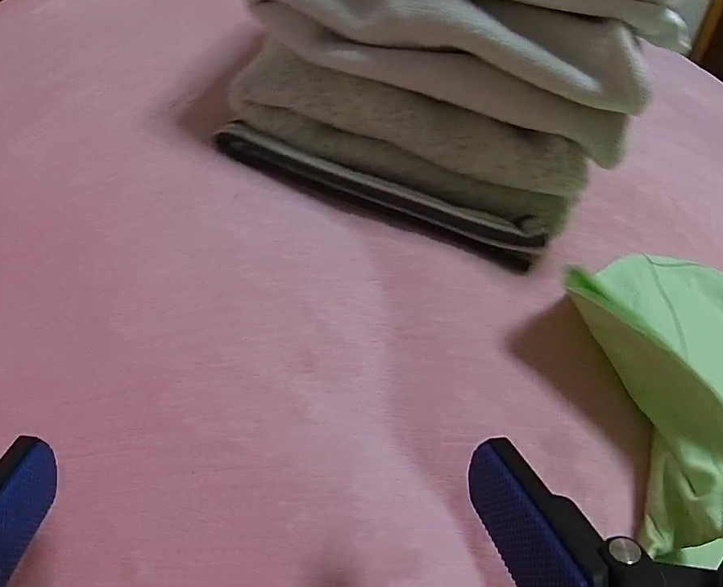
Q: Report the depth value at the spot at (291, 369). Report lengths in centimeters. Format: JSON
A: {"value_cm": 20.8}
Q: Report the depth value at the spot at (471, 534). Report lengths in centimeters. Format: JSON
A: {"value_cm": 18.4}
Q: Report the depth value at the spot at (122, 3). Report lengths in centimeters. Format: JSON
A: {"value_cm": 41.7}
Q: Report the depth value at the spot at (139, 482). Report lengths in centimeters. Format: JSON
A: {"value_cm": 15.7}
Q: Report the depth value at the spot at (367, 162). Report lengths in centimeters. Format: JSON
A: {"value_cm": 28.6}
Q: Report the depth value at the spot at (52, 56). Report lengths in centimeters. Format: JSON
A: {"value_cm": 32.4}
